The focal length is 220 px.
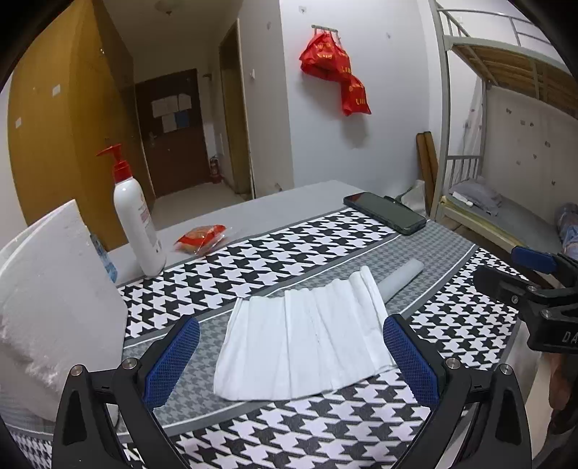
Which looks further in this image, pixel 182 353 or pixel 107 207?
pixel 107 207

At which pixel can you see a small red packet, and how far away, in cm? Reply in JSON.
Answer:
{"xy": [201, 236], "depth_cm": 32.7}

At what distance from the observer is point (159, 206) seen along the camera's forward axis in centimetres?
286.3

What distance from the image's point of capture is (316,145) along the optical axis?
128.7cm

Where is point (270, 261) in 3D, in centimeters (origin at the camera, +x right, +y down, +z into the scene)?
(-2.8, 1.4, 30.2)

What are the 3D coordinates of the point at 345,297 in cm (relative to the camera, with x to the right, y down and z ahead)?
(5.8, 4.8, 22.6)

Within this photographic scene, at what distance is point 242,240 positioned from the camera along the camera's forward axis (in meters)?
0.354

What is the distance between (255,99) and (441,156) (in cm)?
137.2

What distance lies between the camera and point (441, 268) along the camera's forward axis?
25.6 cm

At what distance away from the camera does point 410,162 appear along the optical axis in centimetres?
177.6

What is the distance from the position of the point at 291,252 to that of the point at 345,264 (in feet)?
0.258

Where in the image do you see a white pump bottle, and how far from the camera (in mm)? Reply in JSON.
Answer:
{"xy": [137, 224], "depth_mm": 246}

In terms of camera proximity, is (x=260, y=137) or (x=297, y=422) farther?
(x=260, y=137)

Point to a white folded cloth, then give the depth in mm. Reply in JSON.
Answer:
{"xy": [307, 339], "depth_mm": 190}

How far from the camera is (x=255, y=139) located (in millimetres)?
1679

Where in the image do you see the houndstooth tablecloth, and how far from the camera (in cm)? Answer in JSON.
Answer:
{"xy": [282, 253], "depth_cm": 31.6}

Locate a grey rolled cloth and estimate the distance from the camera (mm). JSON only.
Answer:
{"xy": [401, 276], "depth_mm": 240}

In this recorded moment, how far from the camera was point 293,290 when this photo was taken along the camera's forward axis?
0.241m

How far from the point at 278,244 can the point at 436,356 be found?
0.931 ft

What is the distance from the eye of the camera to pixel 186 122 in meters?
2.841

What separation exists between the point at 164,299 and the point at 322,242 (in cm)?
23.9

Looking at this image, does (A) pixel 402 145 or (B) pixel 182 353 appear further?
(A) pixel 402 145

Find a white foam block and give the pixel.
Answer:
[51,289]
